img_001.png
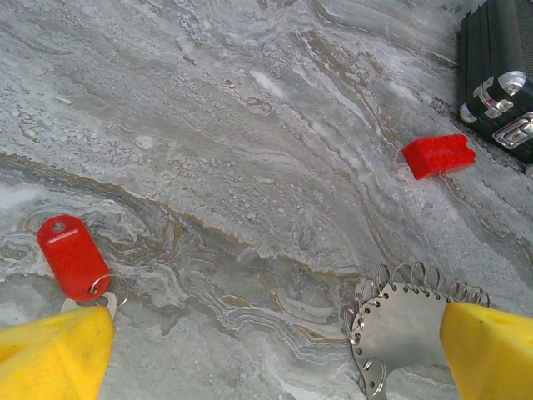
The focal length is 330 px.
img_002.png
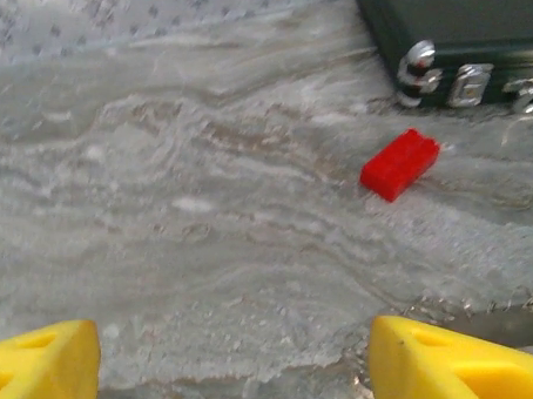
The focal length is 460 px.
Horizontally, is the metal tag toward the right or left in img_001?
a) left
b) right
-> a) left
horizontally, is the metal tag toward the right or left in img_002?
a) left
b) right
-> b) right
